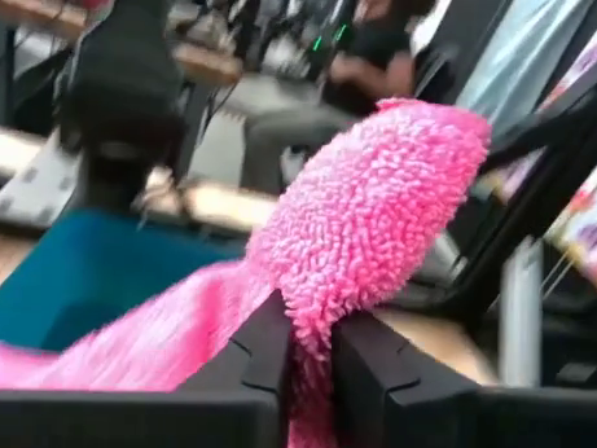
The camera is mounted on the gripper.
Query: Determine the left-right offset of the fuzzy lobe at (x=386, y=209) from the fingertips.
Result: 1.5cm to the right
Query: How far away does the pink towel at (x=311, y=325) sit from the point where this was shot?
A: 8.3cm
B: 5.1cm
Result: A: 8.3cm
